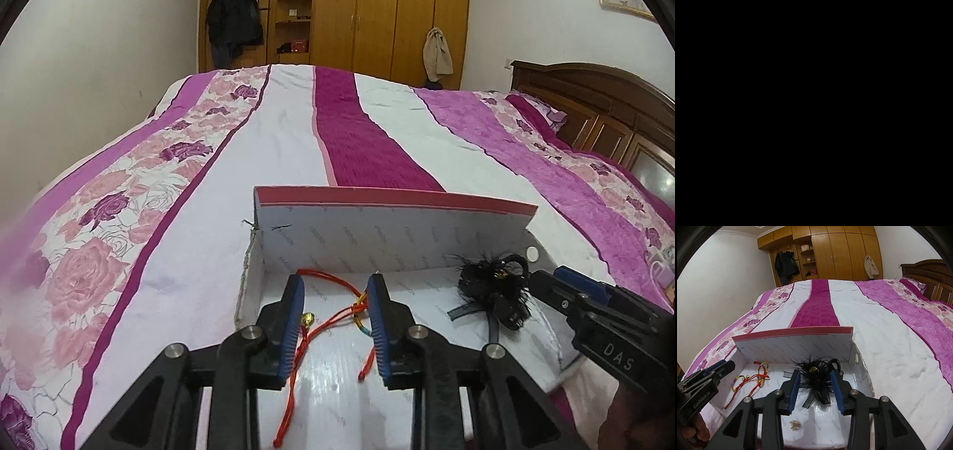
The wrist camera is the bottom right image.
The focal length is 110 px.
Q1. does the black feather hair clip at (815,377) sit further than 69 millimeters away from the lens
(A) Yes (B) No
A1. A

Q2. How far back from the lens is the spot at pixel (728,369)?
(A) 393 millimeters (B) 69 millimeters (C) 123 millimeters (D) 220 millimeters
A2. C

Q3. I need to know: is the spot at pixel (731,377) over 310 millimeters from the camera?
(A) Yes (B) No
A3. B

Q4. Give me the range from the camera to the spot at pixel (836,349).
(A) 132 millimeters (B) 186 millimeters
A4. B

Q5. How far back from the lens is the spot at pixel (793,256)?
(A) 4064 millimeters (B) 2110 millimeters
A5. B

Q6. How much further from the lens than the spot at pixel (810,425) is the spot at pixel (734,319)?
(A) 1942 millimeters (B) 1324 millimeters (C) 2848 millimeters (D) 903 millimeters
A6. B

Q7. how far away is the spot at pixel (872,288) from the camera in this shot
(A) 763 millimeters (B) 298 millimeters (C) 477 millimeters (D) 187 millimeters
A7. A

